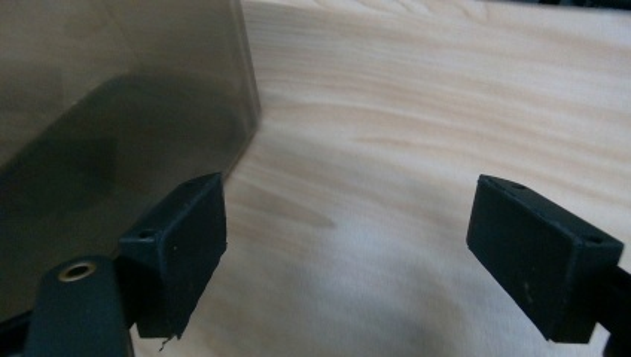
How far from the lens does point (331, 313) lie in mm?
116

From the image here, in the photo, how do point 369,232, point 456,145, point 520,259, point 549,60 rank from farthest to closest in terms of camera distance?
1. point 549,60
2. point 456,145
3. point 369,232
4. point 520,259

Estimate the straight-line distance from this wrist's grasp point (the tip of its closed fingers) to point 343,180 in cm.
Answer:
3.6

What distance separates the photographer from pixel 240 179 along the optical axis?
0.15 metres

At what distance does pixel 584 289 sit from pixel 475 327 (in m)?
0.06

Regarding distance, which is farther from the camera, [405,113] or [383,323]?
[405,113]

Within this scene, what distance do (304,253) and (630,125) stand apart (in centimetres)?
15.9

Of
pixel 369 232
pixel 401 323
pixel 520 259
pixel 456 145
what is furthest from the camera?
pixel 456 145

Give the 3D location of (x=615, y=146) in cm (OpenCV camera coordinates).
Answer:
(13.3, -1.4, 14.2)

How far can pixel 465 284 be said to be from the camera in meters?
0.12

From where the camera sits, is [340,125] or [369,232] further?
[340,125]

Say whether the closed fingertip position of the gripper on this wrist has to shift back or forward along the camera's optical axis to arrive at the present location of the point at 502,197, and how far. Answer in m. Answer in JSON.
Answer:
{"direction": "back", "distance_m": 0.034}

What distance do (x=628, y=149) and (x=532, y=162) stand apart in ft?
0.14

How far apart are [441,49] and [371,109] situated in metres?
0.07

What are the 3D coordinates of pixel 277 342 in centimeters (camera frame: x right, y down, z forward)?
(-1.3, 5.7, 11.2)

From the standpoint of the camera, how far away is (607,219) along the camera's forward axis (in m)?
0.12

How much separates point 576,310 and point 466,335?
0.172 ft

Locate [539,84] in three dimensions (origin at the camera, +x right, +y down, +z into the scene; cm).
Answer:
(11.7, -4.9, 16.8)

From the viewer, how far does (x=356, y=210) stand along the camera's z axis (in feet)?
0.45

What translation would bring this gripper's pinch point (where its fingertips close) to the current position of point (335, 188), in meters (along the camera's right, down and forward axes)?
(0.000, -0.002, 0.034)

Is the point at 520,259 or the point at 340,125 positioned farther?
the point at 340,125

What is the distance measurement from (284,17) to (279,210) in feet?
0.52

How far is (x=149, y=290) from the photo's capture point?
2.45 inches

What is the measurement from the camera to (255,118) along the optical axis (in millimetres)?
175

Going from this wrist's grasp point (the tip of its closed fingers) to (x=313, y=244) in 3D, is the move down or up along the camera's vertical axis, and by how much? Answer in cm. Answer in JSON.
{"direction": "down", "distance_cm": 2.1}

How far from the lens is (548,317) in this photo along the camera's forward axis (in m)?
0.07

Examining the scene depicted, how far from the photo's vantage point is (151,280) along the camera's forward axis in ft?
0.20
